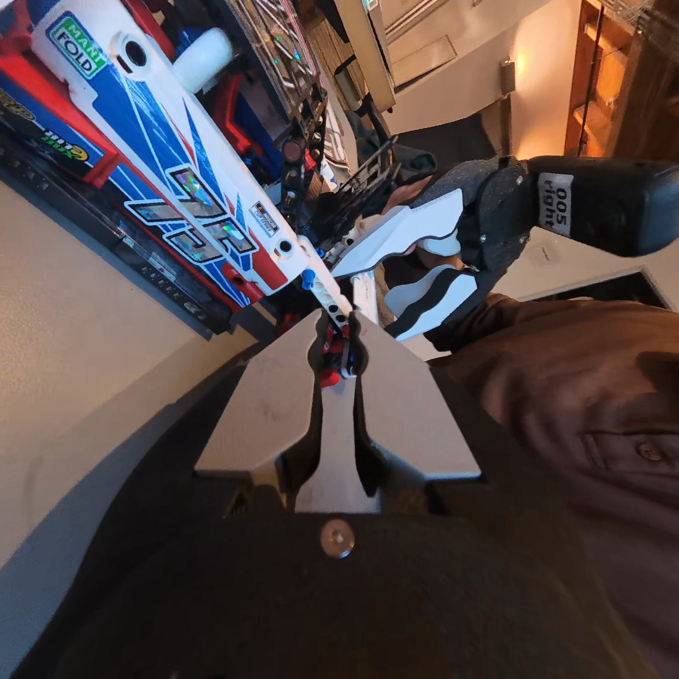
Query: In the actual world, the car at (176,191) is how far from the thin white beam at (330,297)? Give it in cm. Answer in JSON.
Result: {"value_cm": 7.4}
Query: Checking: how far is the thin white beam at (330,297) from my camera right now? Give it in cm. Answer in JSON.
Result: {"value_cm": 14.1}
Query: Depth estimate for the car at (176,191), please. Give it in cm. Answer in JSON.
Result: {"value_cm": 9.4}
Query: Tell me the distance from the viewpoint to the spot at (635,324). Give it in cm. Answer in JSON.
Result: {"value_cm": 29.5}
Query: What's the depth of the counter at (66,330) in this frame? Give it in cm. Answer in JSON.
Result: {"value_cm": 8.5}
